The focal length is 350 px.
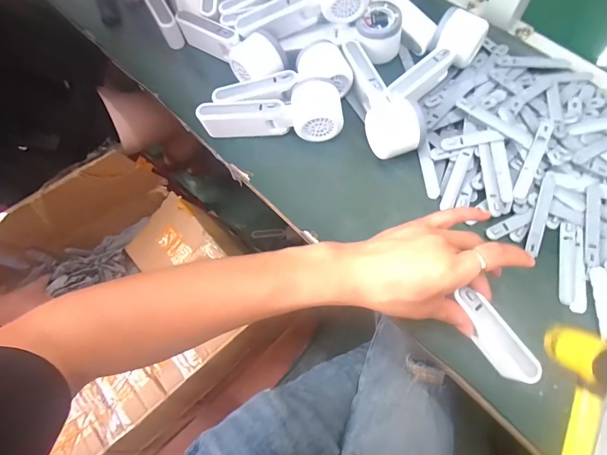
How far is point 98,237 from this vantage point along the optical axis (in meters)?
0.733

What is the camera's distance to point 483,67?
44.2 cm

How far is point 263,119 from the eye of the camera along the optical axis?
0.411m

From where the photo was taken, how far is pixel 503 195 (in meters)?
0.373

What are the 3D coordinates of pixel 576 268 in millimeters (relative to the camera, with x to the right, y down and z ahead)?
(296, 44, 350)

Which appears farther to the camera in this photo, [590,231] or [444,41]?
[444,41]

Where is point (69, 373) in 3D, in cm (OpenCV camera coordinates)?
(-17.2, 10.9, 27.3)

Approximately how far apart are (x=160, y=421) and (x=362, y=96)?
59.0 centimetres

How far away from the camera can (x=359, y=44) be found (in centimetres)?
43.8

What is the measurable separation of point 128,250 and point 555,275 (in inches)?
27.76

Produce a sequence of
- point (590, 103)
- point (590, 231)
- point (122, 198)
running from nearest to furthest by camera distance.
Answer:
1. point (590, 231)
2. point (590, 103)
3. point (122, 198)

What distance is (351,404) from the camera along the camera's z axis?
465mm

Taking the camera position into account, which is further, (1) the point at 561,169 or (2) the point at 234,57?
(2) the point at 234,57

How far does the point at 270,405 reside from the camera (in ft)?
1.461

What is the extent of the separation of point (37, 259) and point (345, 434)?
2.012 feet

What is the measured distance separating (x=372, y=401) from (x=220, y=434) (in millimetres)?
197

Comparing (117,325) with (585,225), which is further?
(585,225)

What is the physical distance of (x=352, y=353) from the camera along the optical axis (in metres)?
0.544

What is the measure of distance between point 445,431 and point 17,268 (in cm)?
73.4

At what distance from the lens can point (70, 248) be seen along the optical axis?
691 mm

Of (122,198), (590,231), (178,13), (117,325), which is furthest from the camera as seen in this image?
(122,198)

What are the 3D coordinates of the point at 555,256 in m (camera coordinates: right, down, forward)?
(0.279, 0.032, 0.359)

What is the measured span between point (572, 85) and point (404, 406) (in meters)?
0.458
